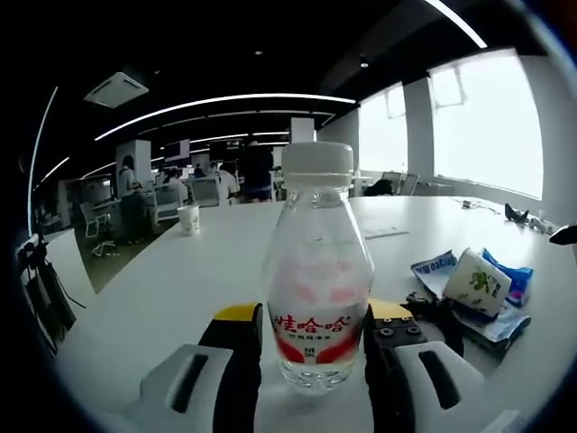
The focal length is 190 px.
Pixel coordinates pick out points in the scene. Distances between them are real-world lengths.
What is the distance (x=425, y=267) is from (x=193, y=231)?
57.6cm

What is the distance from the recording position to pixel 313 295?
7.8 cm

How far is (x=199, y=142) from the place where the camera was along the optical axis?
491.1 centimetres

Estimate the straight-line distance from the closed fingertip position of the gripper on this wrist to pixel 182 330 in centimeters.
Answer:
17.0

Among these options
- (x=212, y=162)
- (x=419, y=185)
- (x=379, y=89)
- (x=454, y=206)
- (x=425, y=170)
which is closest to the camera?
(x=454, y=206)

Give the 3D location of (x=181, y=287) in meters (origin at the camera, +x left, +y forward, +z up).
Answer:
(0.203, 0.249, -0.105)

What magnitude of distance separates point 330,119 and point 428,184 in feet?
15.020

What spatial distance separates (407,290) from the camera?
9.43 inches

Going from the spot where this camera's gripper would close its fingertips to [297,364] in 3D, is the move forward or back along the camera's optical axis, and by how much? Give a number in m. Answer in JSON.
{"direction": "back", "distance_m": 0.033}

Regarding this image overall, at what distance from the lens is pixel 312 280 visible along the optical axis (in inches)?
3.09

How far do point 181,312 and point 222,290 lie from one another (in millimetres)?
76

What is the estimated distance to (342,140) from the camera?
499.3cm

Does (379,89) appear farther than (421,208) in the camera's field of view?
Yes

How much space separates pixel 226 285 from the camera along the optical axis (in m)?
0.269

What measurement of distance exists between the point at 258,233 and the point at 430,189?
91.66 inches

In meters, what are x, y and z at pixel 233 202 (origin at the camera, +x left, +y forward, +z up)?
(0.996, 2.452, 0.275)

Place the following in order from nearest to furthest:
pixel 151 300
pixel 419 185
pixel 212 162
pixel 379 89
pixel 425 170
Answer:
pixel 151 300 → pixel 419 185 → pixel 425 170 → pixel 212 162 → pixel 379 89

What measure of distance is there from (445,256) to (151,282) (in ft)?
1.730

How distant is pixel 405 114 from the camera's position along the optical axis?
8.559ft

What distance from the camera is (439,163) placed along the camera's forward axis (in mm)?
2159

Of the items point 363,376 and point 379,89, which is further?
point 379,89

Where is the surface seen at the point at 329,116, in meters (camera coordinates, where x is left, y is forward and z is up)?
(-0.735, 5.343, 3.350)

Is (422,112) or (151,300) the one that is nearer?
(151,300)

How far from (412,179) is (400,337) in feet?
7.224

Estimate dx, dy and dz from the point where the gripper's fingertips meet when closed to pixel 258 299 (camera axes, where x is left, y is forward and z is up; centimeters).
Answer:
(6.3, 11.7, -5.4)

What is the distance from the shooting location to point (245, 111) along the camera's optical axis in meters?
4.448

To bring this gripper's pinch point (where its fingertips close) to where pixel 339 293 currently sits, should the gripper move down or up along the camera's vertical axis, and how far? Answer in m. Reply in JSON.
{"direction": "up", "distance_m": 0.019}
